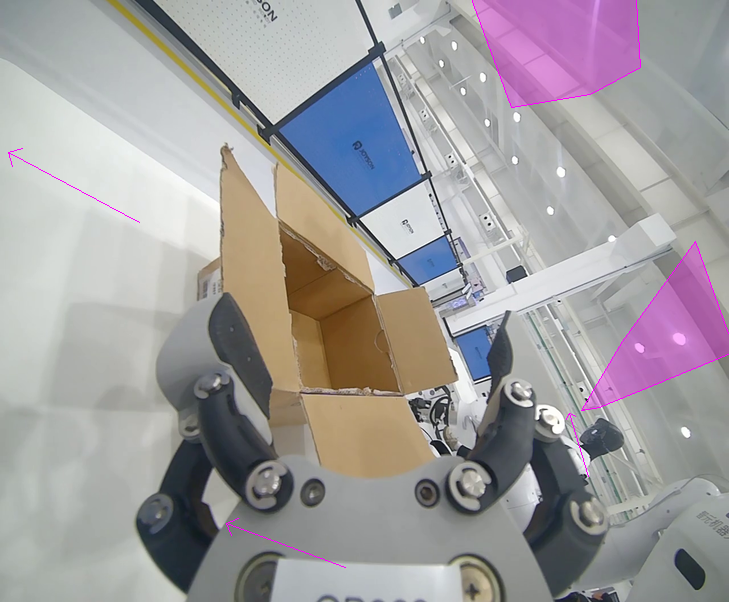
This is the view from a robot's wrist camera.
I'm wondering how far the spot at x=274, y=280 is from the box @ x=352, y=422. 18.6 cm
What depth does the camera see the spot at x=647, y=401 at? 483.2 cm
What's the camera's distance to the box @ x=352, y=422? 31.4 cm
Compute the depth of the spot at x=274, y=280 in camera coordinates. 30.2 cm
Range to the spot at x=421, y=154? 275.8 cm
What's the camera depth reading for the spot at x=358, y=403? 34.6 cm
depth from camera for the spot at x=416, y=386 53.5 cm
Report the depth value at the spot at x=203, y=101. 170.1 cm
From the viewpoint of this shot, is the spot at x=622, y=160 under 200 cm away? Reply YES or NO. NO
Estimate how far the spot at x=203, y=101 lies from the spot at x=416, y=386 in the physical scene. 222.7 cm
